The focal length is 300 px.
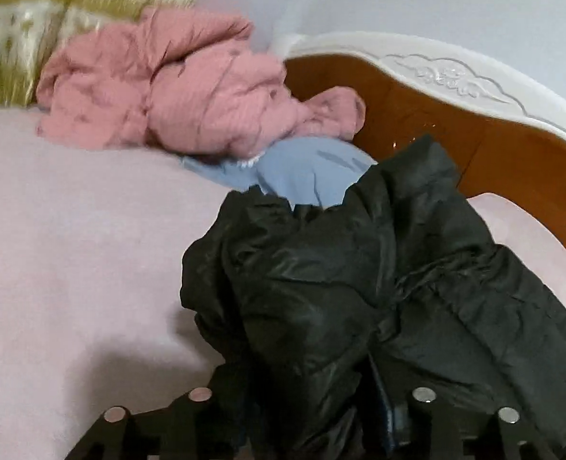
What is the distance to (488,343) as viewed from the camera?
0.348 feet

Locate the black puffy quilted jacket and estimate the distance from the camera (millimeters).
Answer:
[386,306], 109 millimeters

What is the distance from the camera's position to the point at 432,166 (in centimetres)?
14.7

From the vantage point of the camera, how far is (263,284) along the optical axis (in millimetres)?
94

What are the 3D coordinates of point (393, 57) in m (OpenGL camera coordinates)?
(0.319, 0.538, -0.742)

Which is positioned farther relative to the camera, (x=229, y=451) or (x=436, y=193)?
(x=436, y=193)

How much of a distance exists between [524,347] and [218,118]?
51.9 centimetres

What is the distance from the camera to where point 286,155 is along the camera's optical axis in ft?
1.72

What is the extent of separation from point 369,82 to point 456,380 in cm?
89.0

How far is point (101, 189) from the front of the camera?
0.35m

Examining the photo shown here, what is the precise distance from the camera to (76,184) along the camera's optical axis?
13.30 inches

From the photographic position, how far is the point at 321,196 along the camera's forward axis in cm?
45.2

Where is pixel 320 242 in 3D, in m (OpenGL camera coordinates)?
(0.014, -0.005, -0.110)

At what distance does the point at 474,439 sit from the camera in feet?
0.16

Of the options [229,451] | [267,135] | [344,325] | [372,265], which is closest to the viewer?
[229,451]

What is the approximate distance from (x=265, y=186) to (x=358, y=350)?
43.4 centimetres

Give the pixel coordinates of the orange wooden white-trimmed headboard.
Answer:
(549, 153)

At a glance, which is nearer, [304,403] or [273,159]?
[304,403]

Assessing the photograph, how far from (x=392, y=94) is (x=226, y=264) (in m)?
0.83
